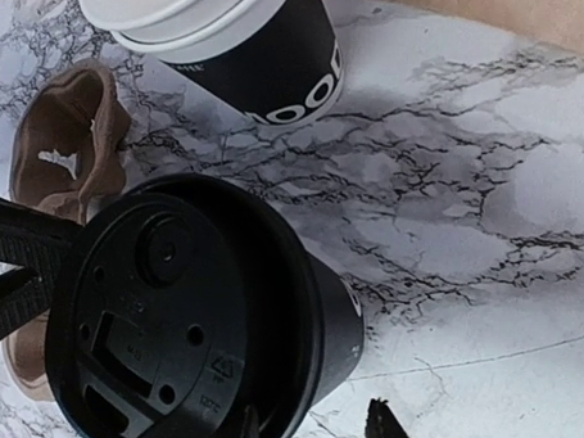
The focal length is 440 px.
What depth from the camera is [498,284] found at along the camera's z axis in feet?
0.607

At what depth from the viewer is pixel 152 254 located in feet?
0.364

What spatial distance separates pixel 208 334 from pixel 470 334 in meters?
0.136

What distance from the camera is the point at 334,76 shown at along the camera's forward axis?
0.214 m

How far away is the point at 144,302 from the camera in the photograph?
0.106 metres

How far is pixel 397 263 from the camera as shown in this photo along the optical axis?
205mm

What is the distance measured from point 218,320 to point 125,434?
0.141 ft

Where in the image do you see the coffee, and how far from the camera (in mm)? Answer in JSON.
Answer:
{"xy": [182, 321], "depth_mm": 100}

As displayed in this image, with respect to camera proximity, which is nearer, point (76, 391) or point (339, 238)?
point (76, 391)

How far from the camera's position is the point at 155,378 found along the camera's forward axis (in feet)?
0.326

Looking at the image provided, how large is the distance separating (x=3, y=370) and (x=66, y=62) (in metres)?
0.273

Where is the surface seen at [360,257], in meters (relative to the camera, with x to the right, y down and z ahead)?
(0.033, 0.019, 0.213)

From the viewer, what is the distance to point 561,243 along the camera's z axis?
177mm

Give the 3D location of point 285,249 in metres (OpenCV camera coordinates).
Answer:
(-0.002, 0.007, 0.104)

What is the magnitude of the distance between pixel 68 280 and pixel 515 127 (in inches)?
7.94

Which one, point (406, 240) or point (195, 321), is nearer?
point (195, 321)

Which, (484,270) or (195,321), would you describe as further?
(484,270)

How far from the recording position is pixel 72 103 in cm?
28.0
